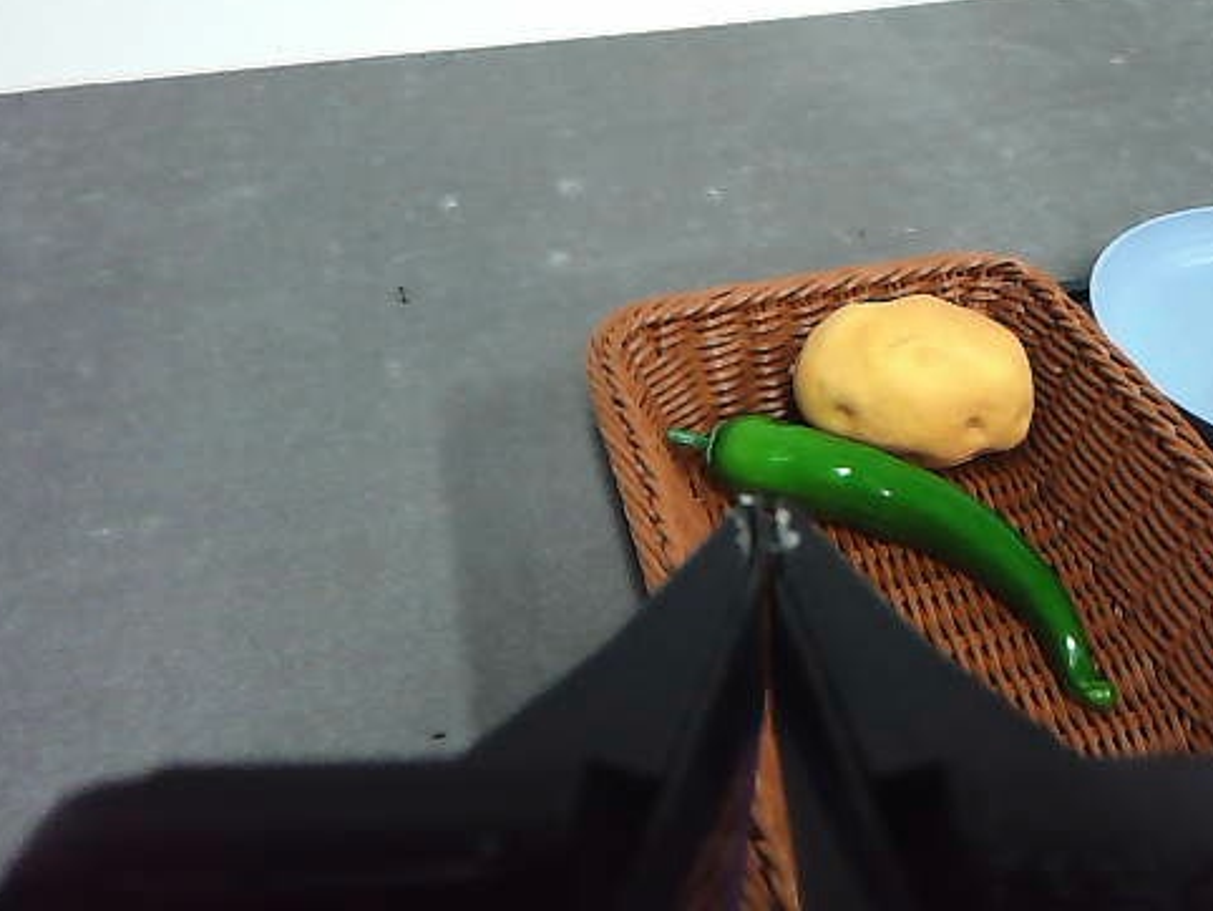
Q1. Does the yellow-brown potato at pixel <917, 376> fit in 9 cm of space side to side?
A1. yep

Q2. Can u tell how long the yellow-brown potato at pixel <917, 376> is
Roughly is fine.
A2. About 9 cm, I think.

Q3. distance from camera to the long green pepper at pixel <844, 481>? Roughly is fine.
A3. It's roughly 40 cm from the lens.

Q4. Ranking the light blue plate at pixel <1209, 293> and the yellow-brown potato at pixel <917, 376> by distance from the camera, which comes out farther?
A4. the light blue plate

